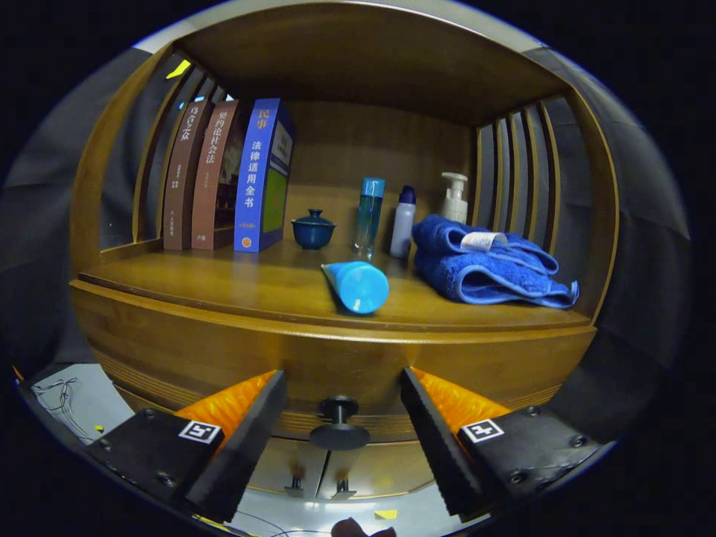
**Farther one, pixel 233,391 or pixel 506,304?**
Pixel 506,304

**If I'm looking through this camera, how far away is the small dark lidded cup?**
34.4 centimetres

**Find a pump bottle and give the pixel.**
456,197

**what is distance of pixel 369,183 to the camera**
35.2 centimetres

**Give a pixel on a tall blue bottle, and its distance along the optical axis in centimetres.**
369,215, 37.1 centimetres

